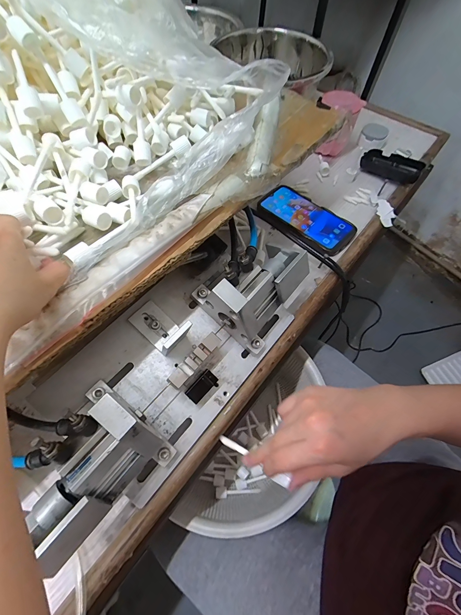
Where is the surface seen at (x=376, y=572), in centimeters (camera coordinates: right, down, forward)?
(15.8, 28.6, 30.2)

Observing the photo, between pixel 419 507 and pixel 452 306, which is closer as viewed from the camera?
pixel 419 507

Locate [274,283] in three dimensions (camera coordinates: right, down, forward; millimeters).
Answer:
(51, -28, 323)

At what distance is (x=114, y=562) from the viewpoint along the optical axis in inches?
10.45

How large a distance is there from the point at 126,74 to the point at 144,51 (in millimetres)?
38

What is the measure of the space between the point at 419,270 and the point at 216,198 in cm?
140.6

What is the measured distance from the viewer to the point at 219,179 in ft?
1.034

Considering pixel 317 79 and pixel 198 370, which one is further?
pixel 317 79

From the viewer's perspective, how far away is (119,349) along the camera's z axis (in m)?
0.316

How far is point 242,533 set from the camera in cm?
42.1

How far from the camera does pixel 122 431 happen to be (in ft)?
0.771

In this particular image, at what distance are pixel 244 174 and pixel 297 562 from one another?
19.88 inches

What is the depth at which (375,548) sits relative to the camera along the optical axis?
1.049 ft

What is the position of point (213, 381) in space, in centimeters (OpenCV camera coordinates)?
(-1.9, 8.3, 31.2)

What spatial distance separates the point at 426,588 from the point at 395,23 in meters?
1.499

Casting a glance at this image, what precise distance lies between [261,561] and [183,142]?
0.554 meters

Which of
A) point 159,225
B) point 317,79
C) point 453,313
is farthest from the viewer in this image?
point 453,313

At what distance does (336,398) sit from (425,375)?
1.076 m

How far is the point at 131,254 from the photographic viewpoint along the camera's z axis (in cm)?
25.4

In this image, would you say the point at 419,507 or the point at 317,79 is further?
the point at 317,79

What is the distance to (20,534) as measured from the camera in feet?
0.444

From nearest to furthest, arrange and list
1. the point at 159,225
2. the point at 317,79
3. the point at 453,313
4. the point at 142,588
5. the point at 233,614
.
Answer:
the point at 159,225
the point at 233,614
the point at 317,79
the point at 142,588
the point at 453,313

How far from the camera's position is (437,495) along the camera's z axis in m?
0.309
